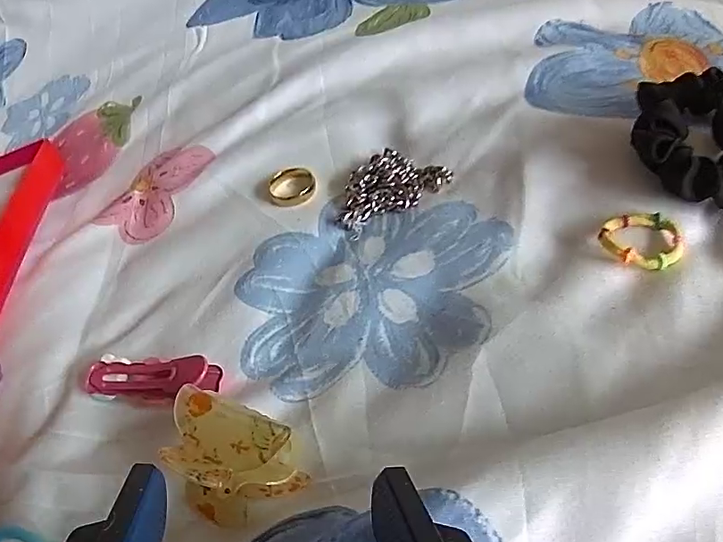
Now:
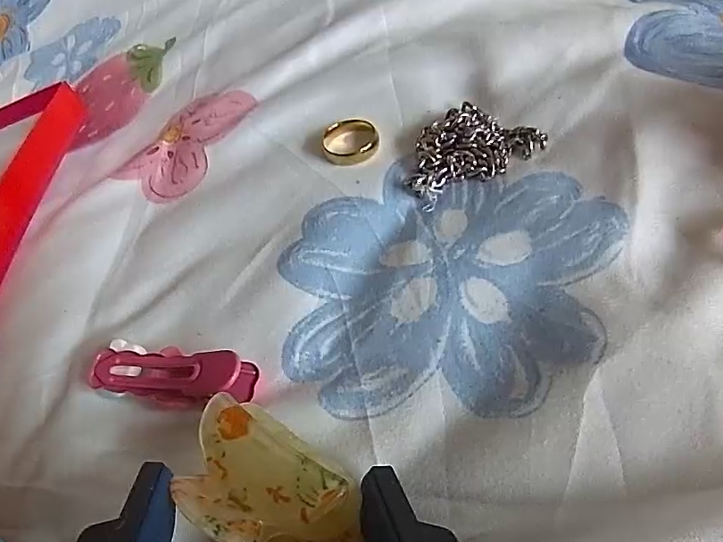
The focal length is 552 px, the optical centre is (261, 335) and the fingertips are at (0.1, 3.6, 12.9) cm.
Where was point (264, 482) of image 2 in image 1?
[228, 440]
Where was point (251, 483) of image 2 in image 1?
[218, 444]
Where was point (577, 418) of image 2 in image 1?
[468, 383]
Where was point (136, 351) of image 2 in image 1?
[122, 362]
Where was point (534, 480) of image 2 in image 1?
[434, 430]
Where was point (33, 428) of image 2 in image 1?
[37, 430]
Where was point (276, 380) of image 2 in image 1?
[236, 378]
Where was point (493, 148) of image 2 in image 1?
[408, 185]
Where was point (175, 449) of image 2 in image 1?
[159, 435]
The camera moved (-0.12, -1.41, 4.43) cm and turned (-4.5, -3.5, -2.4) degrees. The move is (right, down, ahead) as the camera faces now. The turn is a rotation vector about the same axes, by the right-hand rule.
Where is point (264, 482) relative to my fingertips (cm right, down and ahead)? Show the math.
Same point in image 1: (228, 440)
Lens distortion: small
With the camera's turn undone = (228, 440) rotated by (4.5, 3.5, 2.4) degrees = (259, 395)
Disparity in y = 395 − 482 = -87 px
Pixels from centre = 395 − 335 = 60 px
Depth = (focal length × move down − pixels from centre × move ahead) ÷ disparity = (552 × (-1.41) − 60 × 4.43) ÷ (-87) = (-778.32 − 265.8) ÷ (-87) = -1044.12 ÷ (-87) = 12.0 cm
Right of the camera = (x − centre x) × depth ÷ focal length = (264 − 261) × 12.0 ÷ 552 = 0.1 cm
Down from the camera = (y − centre y) × depth ÷ focal length = (482 − 335) × 12.0 ÷ 552 = 3.2 cm
Offset = (right, down, depth) − fingertips = (0.1, 3.2, 12.0) − (0.1, 3.6, 12.9) = (0.0, -0.4, -0.9) cm
If I closed now, would that point be between the fingertips? yes
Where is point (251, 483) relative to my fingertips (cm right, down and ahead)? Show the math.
Same point in image 1: (218, 444)
Lens distortion: small
With the camera's turn undone = (218, 444) rotated by (4.5, 3.5, 2.4) degrees = (249, 398)
Disparity in y = 398 − 483 = -85 px
Pixels from centre = 398 − 335 = 63 px
Depth = (focal length × move down − pixels from centre × move ahead) ÷ disparity = (552 × (-1.41) − 63 × 4.43) ÷ (-85) = (-778.32 − 279.09) ÷ (-85) = -1057.41 ÷ (-85) = 12.4 cm
Right of the camera = (x − centre x) × depth ÷ focal length = (251 − 261) × 12.4 ÷ 552 = -0.2 cm
Down from the camera = (y − centre y) × depth ÷ focal length = (483 − 335) × 12.4 ÷ 552 = 3.3 cm
Offset = (right, down, depth) − fingertips = (-0.2, 3.3, 12.4) − (0.1, 3.6, 12.9) = (-0.3, -0.3, -0.5) cm
If I closed now, would that point be between the fingertips? yes
